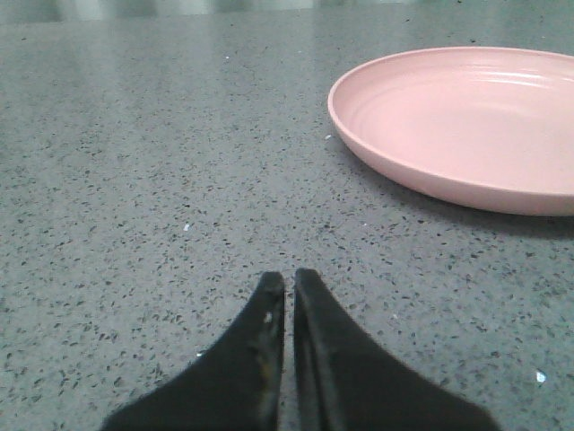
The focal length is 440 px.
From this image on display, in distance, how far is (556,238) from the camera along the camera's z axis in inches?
8.00

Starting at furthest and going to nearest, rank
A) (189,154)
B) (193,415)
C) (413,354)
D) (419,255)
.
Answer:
(189,154), (419,255), (413,354), (193,415)

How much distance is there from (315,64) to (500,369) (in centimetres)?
33.7

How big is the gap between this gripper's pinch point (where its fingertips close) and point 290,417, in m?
0.044

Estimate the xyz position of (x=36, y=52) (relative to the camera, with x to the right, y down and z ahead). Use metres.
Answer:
(-0.280, -0.161, 0.497)

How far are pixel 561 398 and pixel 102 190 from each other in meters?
0.231

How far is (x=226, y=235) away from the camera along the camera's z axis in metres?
0.214

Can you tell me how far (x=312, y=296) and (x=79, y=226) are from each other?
170 mm

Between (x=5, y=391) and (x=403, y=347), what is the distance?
0.137m

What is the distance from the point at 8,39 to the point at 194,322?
54.2cm

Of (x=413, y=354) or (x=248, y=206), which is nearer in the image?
(x=413, y=354)

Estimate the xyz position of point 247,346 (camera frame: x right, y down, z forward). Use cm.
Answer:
(-0.7, 2.5, 7.5)

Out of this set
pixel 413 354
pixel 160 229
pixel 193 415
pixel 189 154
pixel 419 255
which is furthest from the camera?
pixel 189 154

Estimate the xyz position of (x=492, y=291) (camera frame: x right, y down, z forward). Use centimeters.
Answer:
(8.2, 3.7, 17.8)

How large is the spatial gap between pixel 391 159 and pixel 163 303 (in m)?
0.122

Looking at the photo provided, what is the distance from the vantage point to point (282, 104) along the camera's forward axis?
1.135 feet

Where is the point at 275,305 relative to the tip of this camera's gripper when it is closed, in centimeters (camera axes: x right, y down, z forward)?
(-0.2, -1.1, -2.5)

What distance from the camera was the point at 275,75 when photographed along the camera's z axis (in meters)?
0.403

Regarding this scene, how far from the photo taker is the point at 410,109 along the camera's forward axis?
31.4 cm

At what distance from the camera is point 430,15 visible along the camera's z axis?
22.41 inches

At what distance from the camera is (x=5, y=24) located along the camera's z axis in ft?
2.032

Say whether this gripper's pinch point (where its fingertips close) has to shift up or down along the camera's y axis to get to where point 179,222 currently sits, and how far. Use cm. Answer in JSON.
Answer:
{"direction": "up", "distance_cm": 2.1}

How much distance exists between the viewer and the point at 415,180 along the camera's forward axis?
0.687 feet

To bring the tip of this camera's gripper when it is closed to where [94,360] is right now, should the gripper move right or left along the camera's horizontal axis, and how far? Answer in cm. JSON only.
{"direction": "left", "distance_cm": 6.8}

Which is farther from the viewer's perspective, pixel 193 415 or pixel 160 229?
pixel 160 229

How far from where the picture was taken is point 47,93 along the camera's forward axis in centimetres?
38.7

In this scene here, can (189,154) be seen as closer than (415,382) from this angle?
No
